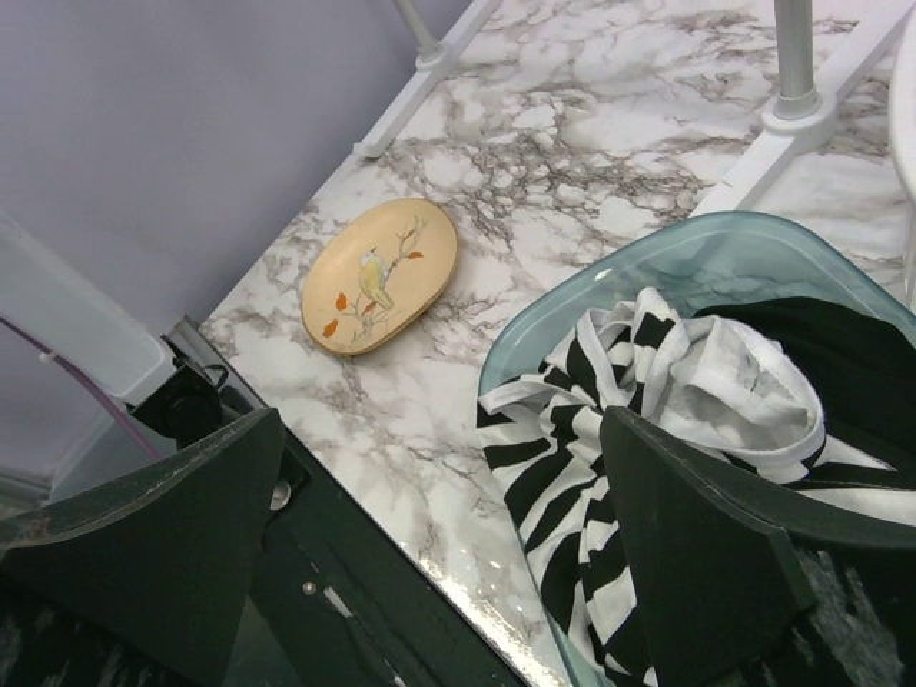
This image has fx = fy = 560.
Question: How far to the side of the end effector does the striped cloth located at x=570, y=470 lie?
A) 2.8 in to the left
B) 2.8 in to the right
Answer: B

